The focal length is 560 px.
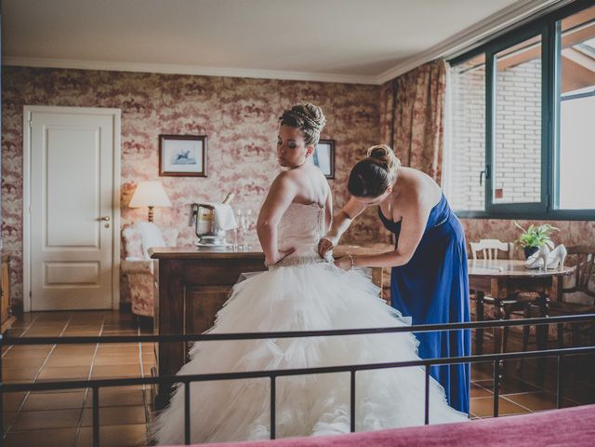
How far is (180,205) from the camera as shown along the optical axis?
265 inches

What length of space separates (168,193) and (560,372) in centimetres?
570

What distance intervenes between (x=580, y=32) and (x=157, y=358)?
418 cm

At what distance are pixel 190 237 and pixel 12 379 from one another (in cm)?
336

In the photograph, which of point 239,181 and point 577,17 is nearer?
point 577,17

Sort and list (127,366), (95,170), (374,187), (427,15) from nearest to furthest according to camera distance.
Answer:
(374,187) → (127,366) → (427,15) → (95,170)

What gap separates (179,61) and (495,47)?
3.48 m

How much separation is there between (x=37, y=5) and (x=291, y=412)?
4.28 m

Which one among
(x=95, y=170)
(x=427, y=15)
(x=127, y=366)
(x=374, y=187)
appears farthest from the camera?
(x=95, y=170)

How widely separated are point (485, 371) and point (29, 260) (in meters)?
5.04

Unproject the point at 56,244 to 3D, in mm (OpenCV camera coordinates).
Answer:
(-2780, 241, 6426)

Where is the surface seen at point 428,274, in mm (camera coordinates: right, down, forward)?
(562, 218, 2400)

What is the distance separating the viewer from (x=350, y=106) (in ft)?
23.8

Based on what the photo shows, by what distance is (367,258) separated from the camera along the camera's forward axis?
225 cm

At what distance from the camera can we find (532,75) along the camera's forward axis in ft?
16.9

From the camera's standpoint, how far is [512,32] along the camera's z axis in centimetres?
517

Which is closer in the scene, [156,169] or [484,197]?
[484,197]

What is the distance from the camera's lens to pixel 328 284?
2.19m

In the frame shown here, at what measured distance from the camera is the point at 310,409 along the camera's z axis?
6.61 feet

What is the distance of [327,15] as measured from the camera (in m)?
4.94

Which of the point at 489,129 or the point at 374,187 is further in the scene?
the point at 489,129

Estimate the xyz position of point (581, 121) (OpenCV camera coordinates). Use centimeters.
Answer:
(234, -84, 460)

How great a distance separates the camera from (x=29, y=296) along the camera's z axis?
636 centimetres
